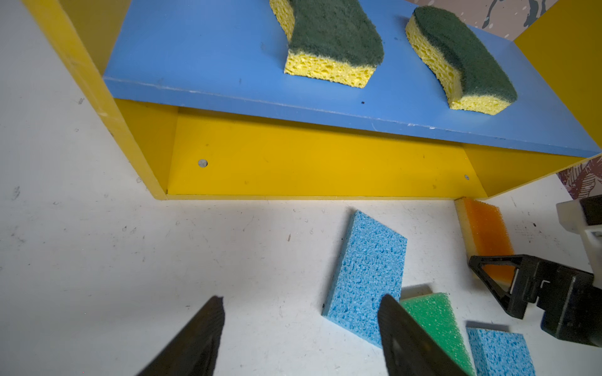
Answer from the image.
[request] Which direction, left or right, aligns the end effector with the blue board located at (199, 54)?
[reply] left
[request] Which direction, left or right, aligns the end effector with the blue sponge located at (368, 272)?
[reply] right
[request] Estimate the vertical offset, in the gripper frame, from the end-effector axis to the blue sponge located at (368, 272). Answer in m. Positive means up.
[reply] -0.103
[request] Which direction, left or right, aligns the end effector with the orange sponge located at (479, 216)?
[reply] right
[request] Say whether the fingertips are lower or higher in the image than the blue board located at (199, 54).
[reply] lower
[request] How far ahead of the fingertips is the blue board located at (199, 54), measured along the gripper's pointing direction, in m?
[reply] 0.082
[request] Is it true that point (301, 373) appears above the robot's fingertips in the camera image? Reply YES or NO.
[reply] NO
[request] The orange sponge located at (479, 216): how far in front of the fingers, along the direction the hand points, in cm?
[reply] 20.9
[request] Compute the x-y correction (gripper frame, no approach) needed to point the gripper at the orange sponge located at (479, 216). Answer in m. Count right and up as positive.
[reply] [0.285, -0.104]
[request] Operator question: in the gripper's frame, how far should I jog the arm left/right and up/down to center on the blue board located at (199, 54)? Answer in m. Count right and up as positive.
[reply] [-0.057, 0.095]
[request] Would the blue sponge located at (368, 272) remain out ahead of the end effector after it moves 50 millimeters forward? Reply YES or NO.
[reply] YES
